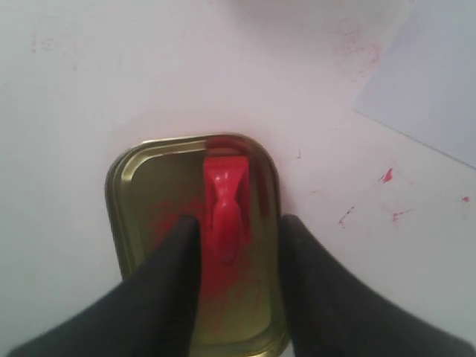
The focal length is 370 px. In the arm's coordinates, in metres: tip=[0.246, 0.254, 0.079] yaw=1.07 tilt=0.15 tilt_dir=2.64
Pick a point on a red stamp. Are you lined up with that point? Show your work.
Red stamp: pixel (223, 200)
Where the gripper would land: (234, 221)
Gap right in the picture ≈ -0.004 m
Gap up in the picture ≈ 0.008 m
Picture right, in the arm's axes = (cos(yaw), sin(yaw)) = (cos(1.07), sin(1.07)) = (0.480, 0.877)
Picture up, in the arm's axes = (-sin(yaw), cos(yaw)) = (-0.877, 0.480)
Move = gap right × picture right + gap up × picture up = -0.004 × (0.480, 0.877) + 0.008 × (-0.877, 0.480) = (-0.009, 0.000) m
Goal = tip + move = (0.246, 0.254) + (-0.009, 0.000) = (0.237, 0.254) m
Length of the move = √((-0.009)² + 0.000²) = 0.009 m
Lined up (within 0.02 m)? 0.009 < 0.02, so yes
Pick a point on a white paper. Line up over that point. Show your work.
White paper: pixel (439, 89)
Where the gripper would land: (234, 221)
Gap right in the picture ≈ 0.103 m
Gap up in the picture ≈ 0.055 m
Picture right, in the arm's axes = (cos(yaw), sin(yaw)) = (cos(1.07), sin(1.07)) = (0.480, 0.877)
Picture up, in the arm's axes = (-sin(yaw), cos(yaw)) = (-0.877, 0.480)
Move = gap right × picture right + gap up × picture up = 0.103 × (0.480, 0.877) + 0.055 × (-0.877, 0.480) = (0.001, 0.117) m
Goal = tip + move = (0.246, 0.254) + (0.001, 0.117) = (0.247, 0.371) m
Length of the move = √(0.001² + 0.117²) = 0.117 m
Lined up already (within 0.02 m)? 0.117 ≥ 0.02, so no
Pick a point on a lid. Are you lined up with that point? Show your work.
Lid: pixel (118, 194)
Where the gripper would land: (234, 221)
Gap right in the picture ≈ -0.059 m
Gap up in the picture ≈ 0.000 m
Picture right, in the arm's axes = (cos(yaw), sin(yaw)) = (cos(1.07), sin(1.07)) = (0.480, 0.877)
Picture up, in the arm's axes = (-sin(yaw), cos(yaw)) = (-0.877, 0.480)
Move = gap right × picture right + gap up × picture up = -0.059 × (0.480, 0.877) + 0.000 × (-0.877, 0.480) = (-0.028, -0.052) m
Goal = tip + move = (0.246, 0.254) + (-0.028, -0.052) = (0.218, 0.202) m
Length of the move = √((-0.028)² + (-0.052)²) = 0.059 m
Lined up (within 0.02 m)? 0.059 ≥ 0.02, so no
